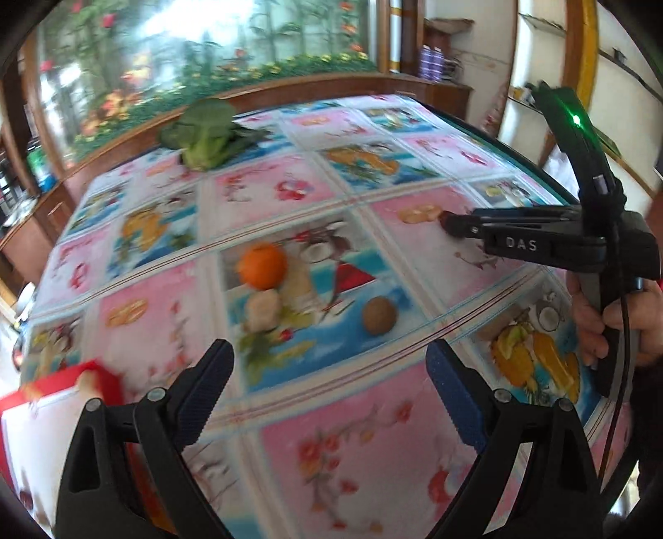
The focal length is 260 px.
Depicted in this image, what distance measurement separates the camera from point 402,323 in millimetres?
161

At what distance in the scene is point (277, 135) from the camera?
1.218ft

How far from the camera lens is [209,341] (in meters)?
0.156

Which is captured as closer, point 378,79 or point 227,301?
point 227,301

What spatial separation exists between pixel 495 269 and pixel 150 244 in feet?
1.102

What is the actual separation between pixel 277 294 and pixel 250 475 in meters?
0.115

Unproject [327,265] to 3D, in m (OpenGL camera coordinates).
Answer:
(-0.001, 0.006, -0.194)

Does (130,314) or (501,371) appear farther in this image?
(130,314)

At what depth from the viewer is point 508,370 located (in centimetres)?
13.1

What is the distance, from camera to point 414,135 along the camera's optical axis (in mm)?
369

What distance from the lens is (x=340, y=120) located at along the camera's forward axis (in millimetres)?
406

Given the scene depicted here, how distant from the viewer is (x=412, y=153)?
32.1 cm

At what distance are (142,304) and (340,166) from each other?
263mm

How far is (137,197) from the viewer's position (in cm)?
29.1

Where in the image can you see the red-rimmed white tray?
(62, 381)

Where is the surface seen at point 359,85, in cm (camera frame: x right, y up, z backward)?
(16.2, 97.7, -105.6)

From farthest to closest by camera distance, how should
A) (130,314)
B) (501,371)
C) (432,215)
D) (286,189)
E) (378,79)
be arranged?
1. (378,79)
2. (286,189)
3. (432,215)
4. (130,314)
5. (501,371)

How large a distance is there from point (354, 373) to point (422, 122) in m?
0.486
